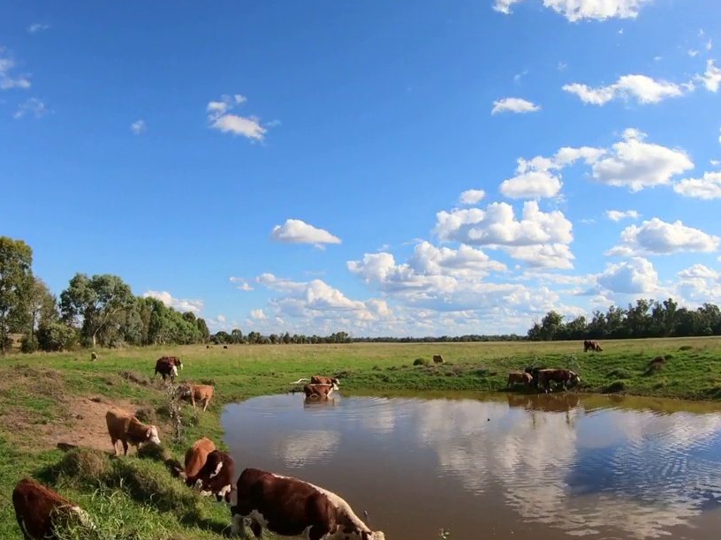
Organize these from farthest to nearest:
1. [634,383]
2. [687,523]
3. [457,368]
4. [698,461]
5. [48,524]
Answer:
[457,368], [634,383], [698,461], [687,523], [48,524]

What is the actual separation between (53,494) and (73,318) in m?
74.0

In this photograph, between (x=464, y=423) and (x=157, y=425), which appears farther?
(x=464, y=423)

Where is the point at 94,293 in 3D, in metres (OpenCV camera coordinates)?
(-34.37, 3.09, 76.82)

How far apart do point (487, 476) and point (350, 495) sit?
4018 millimetres

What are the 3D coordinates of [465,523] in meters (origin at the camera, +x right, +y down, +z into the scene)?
(2.18, 5.31, 12.44)

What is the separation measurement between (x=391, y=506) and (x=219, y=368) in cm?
3442

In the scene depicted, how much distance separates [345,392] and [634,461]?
22.3 meters

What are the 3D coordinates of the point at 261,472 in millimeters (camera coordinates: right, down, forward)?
(-1800, 3671, 10719)

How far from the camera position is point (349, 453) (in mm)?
19357

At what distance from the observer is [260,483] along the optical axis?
10297 mm

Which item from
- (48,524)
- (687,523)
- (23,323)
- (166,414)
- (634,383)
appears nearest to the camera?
(48,524)

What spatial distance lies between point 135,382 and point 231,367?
18.3m

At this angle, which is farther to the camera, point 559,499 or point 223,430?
point 223,430

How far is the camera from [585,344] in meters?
49.3

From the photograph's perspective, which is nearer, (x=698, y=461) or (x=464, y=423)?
(x=698, y=461)

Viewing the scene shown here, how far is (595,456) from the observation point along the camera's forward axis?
18.6m

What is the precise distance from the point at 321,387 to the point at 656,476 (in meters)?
21.2

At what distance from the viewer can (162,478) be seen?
38.6ft

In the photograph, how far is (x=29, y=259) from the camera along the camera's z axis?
62.4 m

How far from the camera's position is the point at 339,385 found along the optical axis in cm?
4036

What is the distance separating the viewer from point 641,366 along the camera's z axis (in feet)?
125

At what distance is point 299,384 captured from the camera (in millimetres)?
39402
